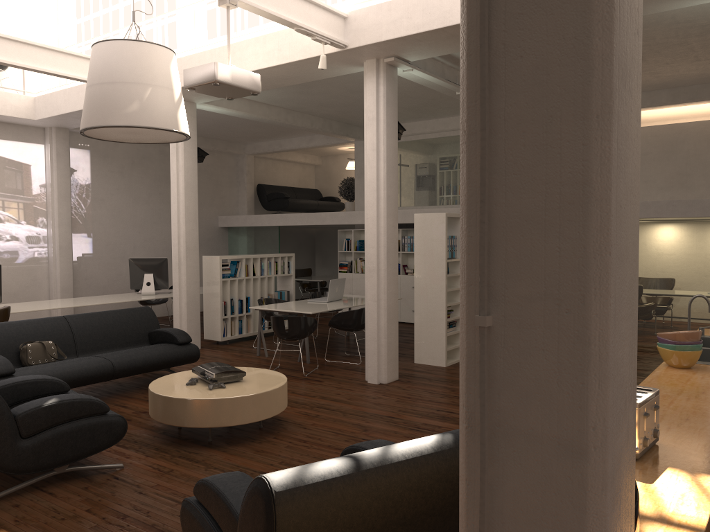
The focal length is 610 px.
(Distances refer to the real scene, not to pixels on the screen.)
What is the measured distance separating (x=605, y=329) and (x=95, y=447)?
5521 millimetres

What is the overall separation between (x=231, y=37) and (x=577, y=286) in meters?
11.4

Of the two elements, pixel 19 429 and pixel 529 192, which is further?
pixel 19 429

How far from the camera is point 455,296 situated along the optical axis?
1130 centimetres

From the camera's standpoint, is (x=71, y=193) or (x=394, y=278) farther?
(x=71, y=193)

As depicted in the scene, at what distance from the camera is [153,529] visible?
4.84 m

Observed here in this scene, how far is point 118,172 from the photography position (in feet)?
54.8

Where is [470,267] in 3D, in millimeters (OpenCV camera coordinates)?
(321, 5, 1712)

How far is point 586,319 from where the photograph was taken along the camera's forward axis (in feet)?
5.04

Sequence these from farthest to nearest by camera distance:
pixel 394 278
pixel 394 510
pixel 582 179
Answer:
pixel 394 278, pixel 394 510, pixel 582 179

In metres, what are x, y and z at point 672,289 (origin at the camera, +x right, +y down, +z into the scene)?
(6.42, 0.47, 12.42)

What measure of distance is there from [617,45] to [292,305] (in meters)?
10.8

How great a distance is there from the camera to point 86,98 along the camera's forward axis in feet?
25.2

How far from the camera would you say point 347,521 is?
313 cm

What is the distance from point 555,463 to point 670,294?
40.5ft

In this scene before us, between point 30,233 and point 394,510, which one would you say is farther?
point 30,233

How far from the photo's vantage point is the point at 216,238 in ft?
64.2

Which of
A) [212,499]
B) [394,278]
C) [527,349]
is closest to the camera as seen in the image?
[527,349]

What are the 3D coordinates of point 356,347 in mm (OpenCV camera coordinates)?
(36, 1691, 12763)

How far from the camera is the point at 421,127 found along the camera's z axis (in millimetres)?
16192

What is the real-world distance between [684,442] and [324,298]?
33.5ft

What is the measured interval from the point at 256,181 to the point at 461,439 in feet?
65.0

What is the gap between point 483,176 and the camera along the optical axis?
1647 millimetres
